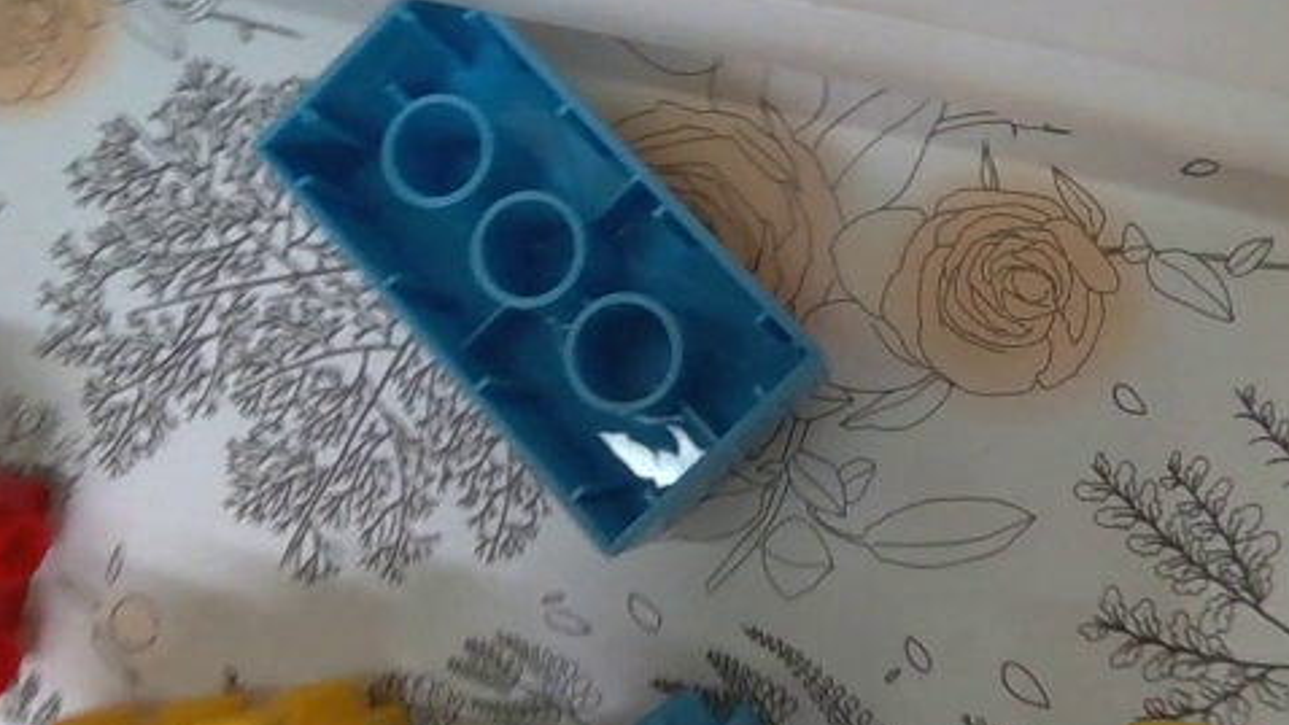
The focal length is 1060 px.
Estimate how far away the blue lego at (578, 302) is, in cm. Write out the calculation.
Physical span: about 6.4 cm
Edges: (351, 49), (728, 468)
Span in the image = sqrt((728 - 351)^2 + (468 - 49)^2) = 564 px
Distance = focal length * physical span / span in the image = 1060 * 6.4 / 564 = 12.0 cm
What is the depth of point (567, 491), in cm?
11.3
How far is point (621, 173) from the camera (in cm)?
11.9
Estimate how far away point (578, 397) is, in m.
0.118
